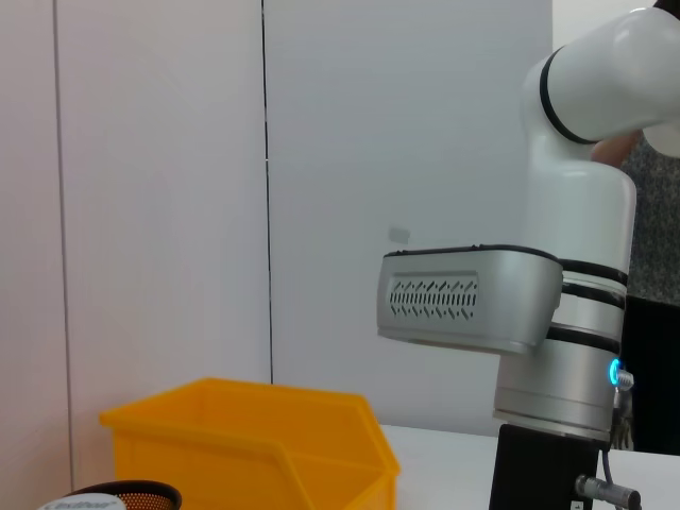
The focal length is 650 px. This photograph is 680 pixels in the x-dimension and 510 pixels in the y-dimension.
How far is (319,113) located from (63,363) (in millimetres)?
517

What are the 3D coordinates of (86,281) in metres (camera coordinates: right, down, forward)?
(-0.235, 0.022, 0.622)

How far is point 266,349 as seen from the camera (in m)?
0.97

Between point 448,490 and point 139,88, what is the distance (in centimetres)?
53.4

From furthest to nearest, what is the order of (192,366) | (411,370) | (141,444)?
1. (411,370)
2. (192,366)
3. (141,444)

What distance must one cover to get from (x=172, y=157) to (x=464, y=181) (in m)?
0.39

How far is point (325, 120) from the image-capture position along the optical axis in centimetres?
94.0

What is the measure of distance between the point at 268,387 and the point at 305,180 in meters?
0.41

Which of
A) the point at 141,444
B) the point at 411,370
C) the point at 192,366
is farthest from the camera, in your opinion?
the point at 411,370

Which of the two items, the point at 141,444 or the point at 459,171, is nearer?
the point at 141,444

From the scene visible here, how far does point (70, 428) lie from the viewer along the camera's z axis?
602 mm

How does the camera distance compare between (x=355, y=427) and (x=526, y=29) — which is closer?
(x=355, y=427)

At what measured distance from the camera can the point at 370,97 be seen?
91.7cm

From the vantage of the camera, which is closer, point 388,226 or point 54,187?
point 54,187

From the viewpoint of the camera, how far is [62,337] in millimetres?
592

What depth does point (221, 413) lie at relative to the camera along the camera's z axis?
64.2 centimetres

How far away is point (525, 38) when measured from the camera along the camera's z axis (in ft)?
2.79

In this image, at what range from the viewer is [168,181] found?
744 mm

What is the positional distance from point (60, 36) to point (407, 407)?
628mm

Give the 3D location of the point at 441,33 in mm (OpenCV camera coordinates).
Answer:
(147, -305, 884)

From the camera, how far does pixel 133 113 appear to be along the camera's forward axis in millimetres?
690

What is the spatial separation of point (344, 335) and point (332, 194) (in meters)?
0.20

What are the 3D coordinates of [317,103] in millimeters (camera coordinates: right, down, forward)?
(-23, -225, 943)
